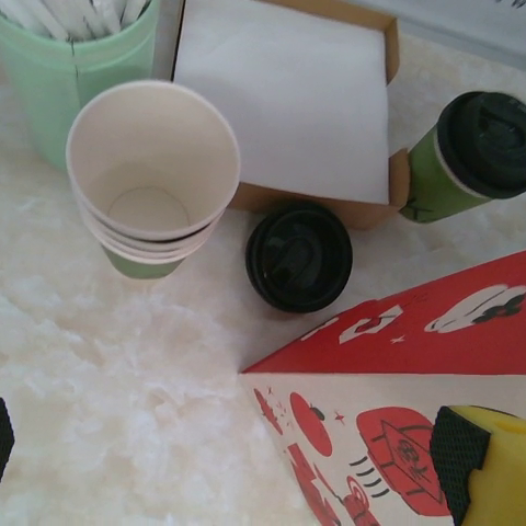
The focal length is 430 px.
[INFO] lateral correction for the takeout coffee near x=478, y=153: right
